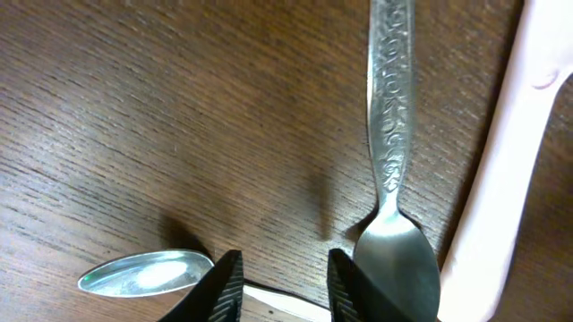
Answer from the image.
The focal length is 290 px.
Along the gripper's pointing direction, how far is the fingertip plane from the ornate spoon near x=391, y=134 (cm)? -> The ornate spoon near x=391, y=134: 0.6 cm.
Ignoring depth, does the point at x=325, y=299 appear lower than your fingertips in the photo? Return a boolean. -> True.
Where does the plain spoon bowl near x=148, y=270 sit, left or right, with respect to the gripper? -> My answer: left.
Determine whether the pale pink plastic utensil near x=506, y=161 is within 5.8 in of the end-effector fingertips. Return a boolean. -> True
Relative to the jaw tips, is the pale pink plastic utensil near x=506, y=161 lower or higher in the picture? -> In the picture, the pale pink plastic utensil near x=506, y=161 appears higher than the jaw tips.
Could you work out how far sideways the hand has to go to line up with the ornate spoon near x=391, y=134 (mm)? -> Roughly 30 mm right.
